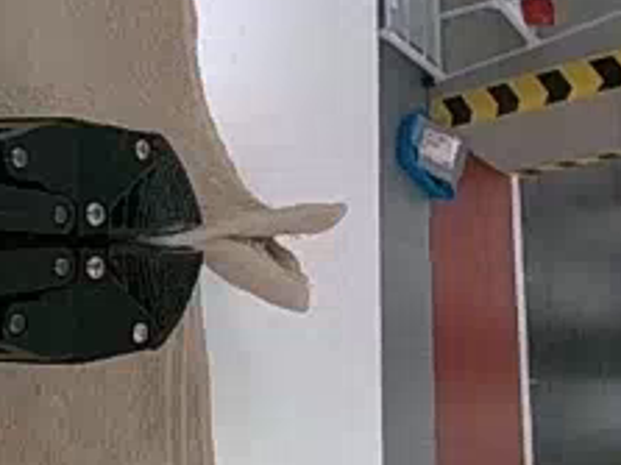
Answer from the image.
The picture puts the point at [433, 76] at a depth of 2.3 meters.
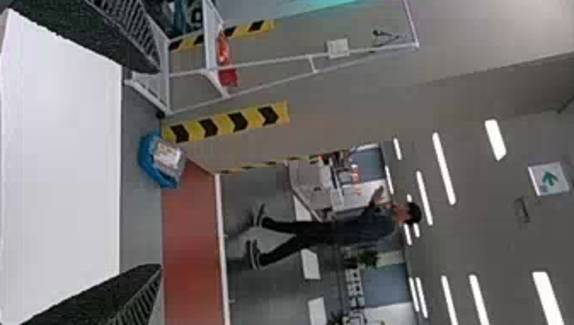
The picture puts the point at [411, 109] at a depth of 2.3 meters.
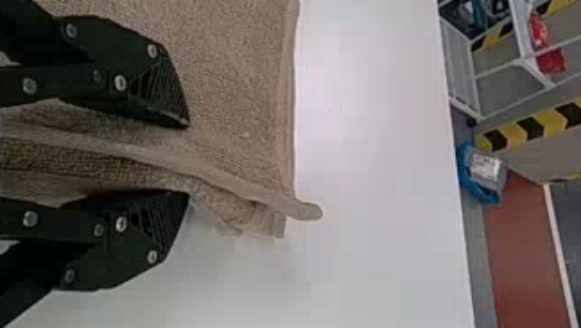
The picture puts the point at [237, 248] at a depth of 0.2 meters.
